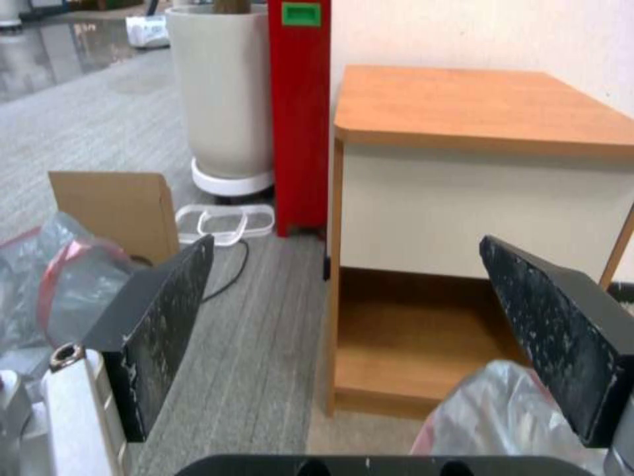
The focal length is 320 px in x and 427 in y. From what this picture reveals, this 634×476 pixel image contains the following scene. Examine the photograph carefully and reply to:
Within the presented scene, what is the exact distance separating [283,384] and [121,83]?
2.564m

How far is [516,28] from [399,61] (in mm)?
234

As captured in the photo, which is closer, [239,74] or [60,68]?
[239,74]

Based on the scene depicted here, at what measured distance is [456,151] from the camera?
1.299 ft

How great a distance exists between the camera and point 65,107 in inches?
79.52

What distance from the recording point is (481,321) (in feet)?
2.342

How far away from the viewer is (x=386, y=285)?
2.606ft

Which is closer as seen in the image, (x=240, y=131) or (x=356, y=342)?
(x=356, y=342)

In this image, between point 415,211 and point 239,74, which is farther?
point 239,74

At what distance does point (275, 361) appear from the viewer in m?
0.717

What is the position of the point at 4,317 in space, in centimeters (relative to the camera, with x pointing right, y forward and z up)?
(-67.4, 68.1, -13.0)

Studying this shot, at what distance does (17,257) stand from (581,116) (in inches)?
43.68

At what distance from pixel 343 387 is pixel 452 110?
398mm

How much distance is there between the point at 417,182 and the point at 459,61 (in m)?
0.382

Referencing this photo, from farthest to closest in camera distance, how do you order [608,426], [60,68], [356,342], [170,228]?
[60,68]
[170,228]
[356,342]
[608,426]

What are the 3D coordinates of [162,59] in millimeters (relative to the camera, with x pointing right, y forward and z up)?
(-1544, 3171, 1324)

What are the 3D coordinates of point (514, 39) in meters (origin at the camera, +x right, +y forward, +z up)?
(0.401, 0.652, 0.303)

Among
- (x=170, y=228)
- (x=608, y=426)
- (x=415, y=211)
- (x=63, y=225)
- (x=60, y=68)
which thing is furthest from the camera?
(x=60, y=68)

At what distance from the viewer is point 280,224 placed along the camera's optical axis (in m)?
1.046

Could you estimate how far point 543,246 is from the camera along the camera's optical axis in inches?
17.14

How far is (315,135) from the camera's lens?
36.37 inches

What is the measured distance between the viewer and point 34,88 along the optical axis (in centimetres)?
234.1

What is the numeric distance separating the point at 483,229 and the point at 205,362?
59.1cm
